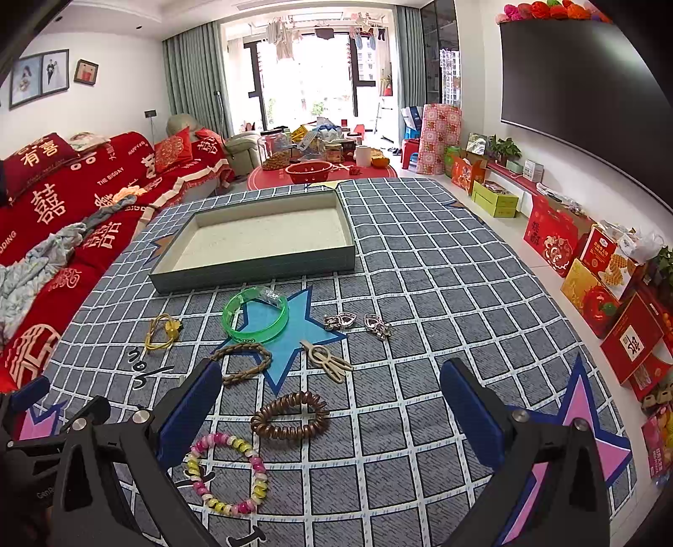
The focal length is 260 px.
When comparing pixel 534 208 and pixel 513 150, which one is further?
pixel 513 150

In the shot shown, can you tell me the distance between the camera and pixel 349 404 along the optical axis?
196 mm

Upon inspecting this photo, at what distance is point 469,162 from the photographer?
6.411 feet

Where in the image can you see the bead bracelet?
(229, 473)

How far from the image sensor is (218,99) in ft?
8.106

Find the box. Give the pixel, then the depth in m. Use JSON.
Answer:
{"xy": [256, 269], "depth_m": 0.315}

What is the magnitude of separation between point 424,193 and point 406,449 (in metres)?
0.522

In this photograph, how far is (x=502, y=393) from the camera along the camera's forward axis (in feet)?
0.593

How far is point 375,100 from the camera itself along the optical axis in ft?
12.642

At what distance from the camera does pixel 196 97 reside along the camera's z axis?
2389mm

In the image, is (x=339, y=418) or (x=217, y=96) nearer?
(x=339, y=418)

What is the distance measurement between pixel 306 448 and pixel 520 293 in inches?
12.05

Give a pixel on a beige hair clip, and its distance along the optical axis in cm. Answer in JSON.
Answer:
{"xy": [327, 357], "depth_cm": 23.0}

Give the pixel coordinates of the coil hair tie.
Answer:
[290, 415]

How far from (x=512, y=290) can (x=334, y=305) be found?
0.235 m

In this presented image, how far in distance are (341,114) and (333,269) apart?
4.902 meters

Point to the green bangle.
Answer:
(254,322)

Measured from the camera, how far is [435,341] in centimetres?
23.6

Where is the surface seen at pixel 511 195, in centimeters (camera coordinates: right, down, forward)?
(139.7, -70.8, 153.7)

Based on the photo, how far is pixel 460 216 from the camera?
43.1 centimetres

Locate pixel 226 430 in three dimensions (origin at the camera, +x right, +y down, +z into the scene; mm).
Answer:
(-85, 119, 179)

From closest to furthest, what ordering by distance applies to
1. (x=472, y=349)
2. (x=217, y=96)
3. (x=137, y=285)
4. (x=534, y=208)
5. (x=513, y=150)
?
(x=472, y=349) < (x=137, y=285) < (x=534, y=208) < (x=513, y=150) < (x=217, y=96)
